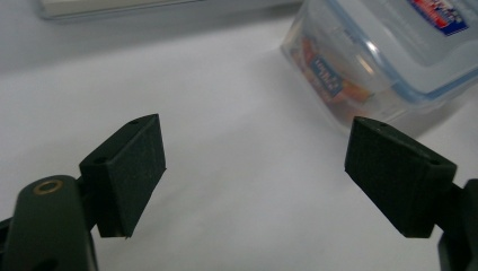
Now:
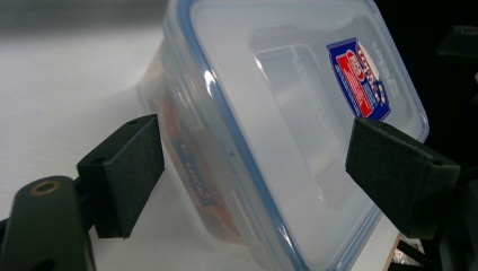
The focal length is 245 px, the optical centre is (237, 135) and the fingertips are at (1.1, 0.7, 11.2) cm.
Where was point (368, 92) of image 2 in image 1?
[442, 14]
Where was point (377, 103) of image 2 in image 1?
[452, 21]
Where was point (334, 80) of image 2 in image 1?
[408, 6]
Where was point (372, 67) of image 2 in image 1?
[445, 2]
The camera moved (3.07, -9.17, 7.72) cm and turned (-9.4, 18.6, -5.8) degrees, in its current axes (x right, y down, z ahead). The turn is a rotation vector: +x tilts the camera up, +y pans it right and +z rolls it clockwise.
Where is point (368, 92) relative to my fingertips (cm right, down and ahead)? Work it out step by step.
Same point in image 1: (442, 14)
Lens distortion: small
Corrected for the turn = (442, 14) rotated by (9.4, -18.6, 5.8) degrees = (354, 5)
Shift in y = 5 − 92 = -87 px
Pixels from centre = 5 − 135 = -130 px
Depth = (focal length × move down − pixels from centre × move ahead) / shift = (245 × (-9.17) − (-130) × 7.72) / (-87) = (-2246.65 − (-1003.6)) / (-87) = -1243.05 / (-87) = 14.3 cm
Right of the camera = (x − centre x) × depth / focal length = (368 − 237) × 14.3 / 245 = 7.6 cm
Down from the camera = (y − centre y) × depth / focal length = (92 − 135) × 14.3 / 245 = -2.5 cm
Offset = (right, down, depth) − fingertips = (7.6, -2.5, 14.3) − (1.1, 0.7, 11.2) = (6.5, -3.2, 3.1) cm
Is that point where the fingertips would close? no
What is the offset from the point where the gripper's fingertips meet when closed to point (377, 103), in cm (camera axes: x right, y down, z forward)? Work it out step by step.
Same point in image 1: (452, 21)
Lens distortion: small
Corrected for the turn = (452, 21) rotated by (9.4, -18.6, 5.8) degrees = (360, 14)
Shift in y = 14 − 103 = -89 px
Pixels from centre = 14 − 135 = -121 px
Depth = (focal length × move down − pixels from centre × move ahead) / shift = (245 × (-9.17) − (-121) × 7.72) / (-89) = (-2246.65 − (-934.12)) / (-89) = -1312.53 / (-89) = 14.7 cm
Right of the camera = (x − centre x) × depth / focal length = (377 − 237) × 14.7 / 245 = 8.4 cm
Down from the camera = (y − centre y) × depth / focal length = (103 − 135) × 14.7 / 245 = -1.9 cm
Offset = (right, down, depth) − fingertips = (8.4, -1.9, 14.7) − (1.1, 0.7, 11.2) = (7.3, -2.6, 3.5) cm
Is that point where the fingertips would close? no
